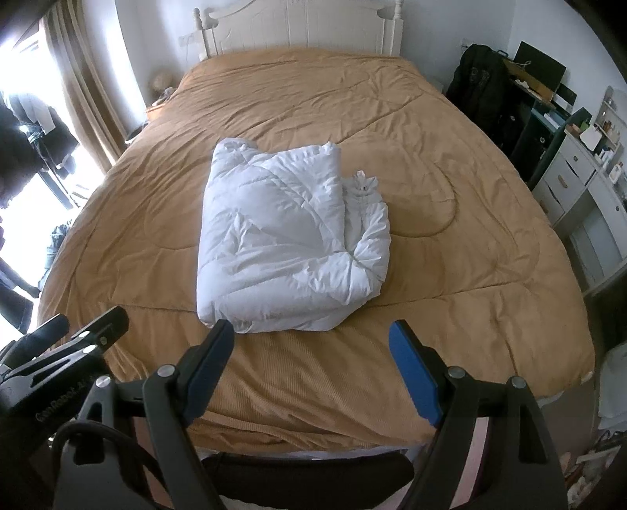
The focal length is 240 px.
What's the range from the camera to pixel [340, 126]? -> 28.2 inches
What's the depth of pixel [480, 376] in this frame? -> 12.8 inches
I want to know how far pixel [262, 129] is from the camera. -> 28.6 inches
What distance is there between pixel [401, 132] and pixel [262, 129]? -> 18.4 inches
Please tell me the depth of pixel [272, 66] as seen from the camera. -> 45.7 inches
